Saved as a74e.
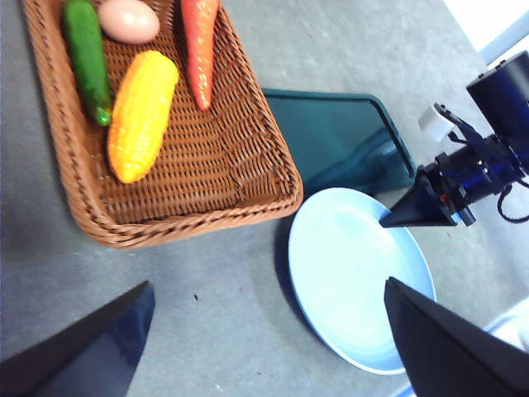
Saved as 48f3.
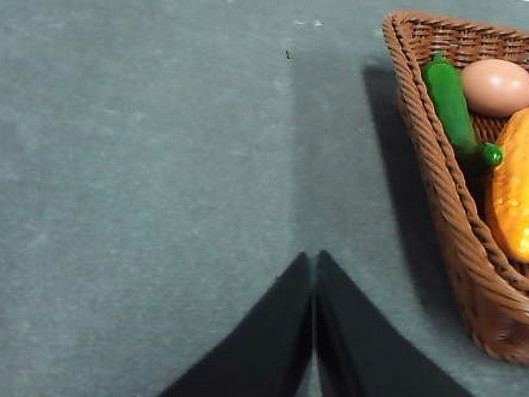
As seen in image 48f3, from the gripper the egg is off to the right.
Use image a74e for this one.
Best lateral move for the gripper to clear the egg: right.
